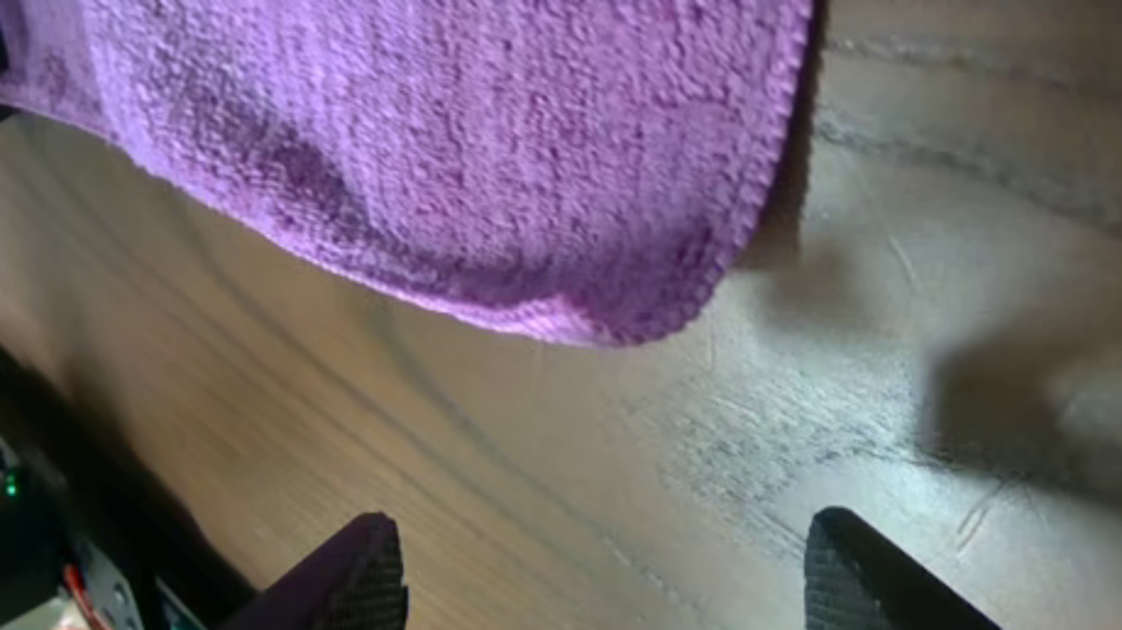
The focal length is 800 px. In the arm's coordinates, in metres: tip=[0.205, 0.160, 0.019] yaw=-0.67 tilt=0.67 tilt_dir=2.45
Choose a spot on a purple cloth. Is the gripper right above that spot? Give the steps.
Purple cloth: at (441, 52)
Spot straight below the gripper: (739, 438)
Error right in the picture ≈ -0.058 m
Error up in the picture ≈ 0.052 m
Picture right, in the arm's axes = (cos(yaw), sin(yaw)) = (cos(-0.67), sin(-0.67)) = (0.784, -0.621)
Picture up, in the arm's axes = (-sin(yaw), cos(yaw)) = (0.621, 0.784)
Move = error right × picture right + error up × picture up = -0.058 × (0.784, -0.621) + 0.052 × (0.621, 0.784) = (-0.013, 0.077) m
New position = tip + move = (0.205, 0.160) + (-0.013, 0.077) = (0.192, 0.237) m
Length of the move = √((-0.013)² + 0.077²) = 0.078 m
Lined up (within 0.02 m)? 0.078 ≥ 0.02, so no
